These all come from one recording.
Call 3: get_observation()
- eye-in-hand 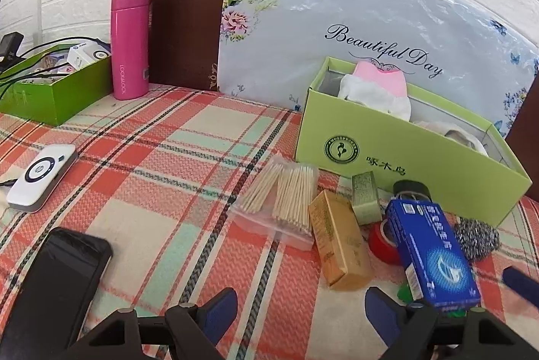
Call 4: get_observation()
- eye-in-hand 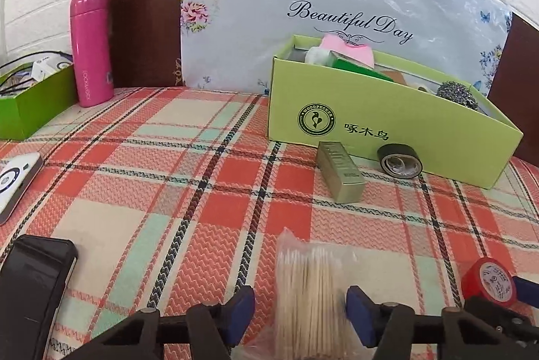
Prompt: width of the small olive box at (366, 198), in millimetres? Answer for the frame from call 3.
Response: I'd put it at 25mm.

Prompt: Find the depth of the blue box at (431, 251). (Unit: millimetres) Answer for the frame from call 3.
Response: Around 213mm.

